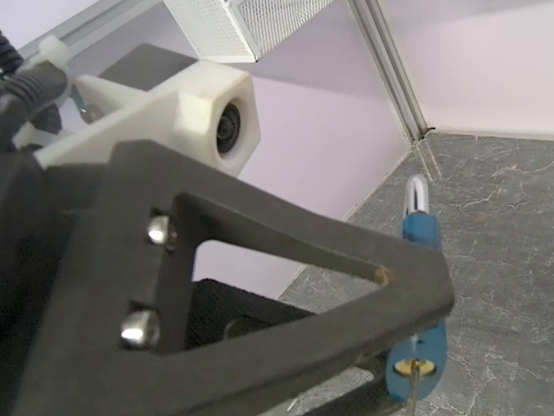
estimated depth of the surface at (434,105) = 0.770 meters
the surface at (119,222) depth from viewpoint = 0.097 meters
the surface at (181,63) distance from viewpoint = 0.179 meters
